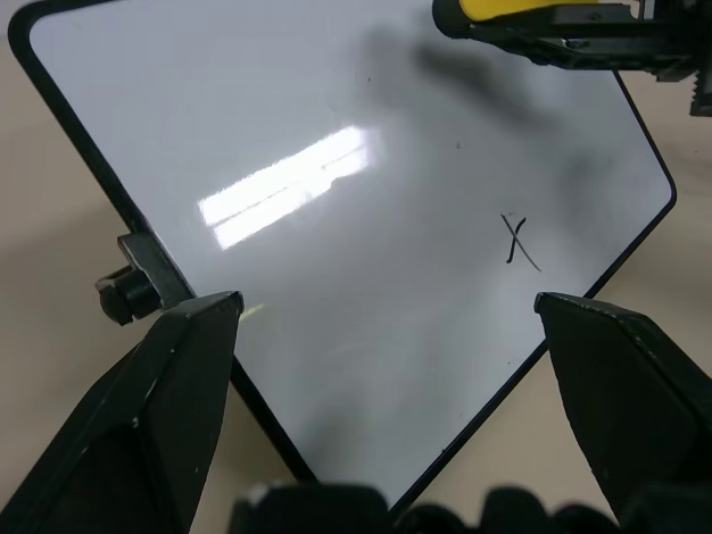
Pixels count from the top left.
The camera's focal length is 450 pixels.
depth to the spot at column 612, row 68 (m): 0.169
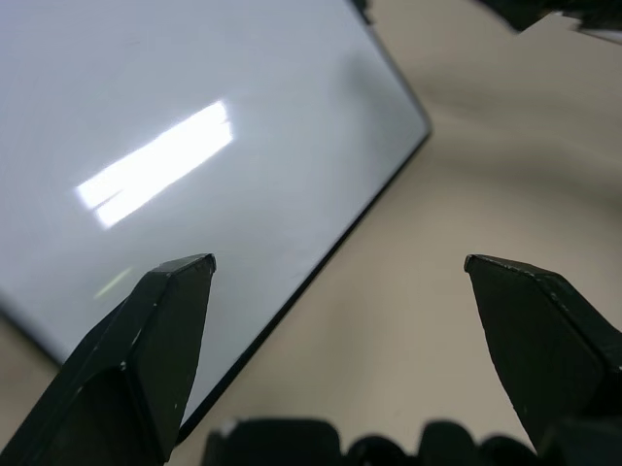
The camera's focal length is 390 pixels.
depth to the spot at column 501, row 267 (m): 0.088
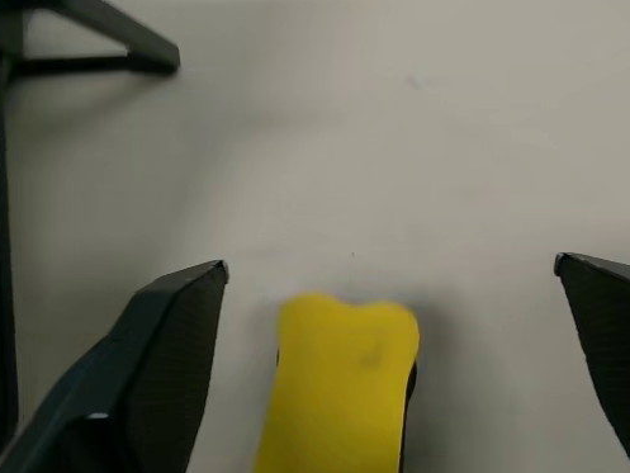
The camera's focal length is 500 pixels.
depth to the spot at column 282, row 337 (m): 0.113
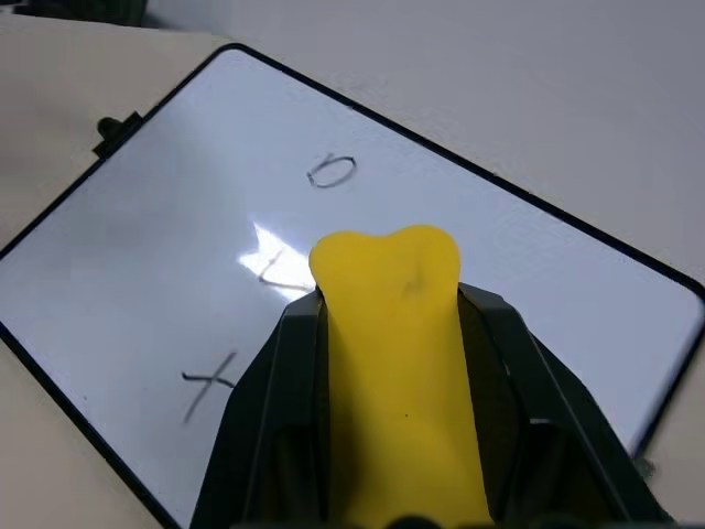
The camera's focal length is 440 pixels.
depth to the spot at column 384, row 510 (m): 0.076
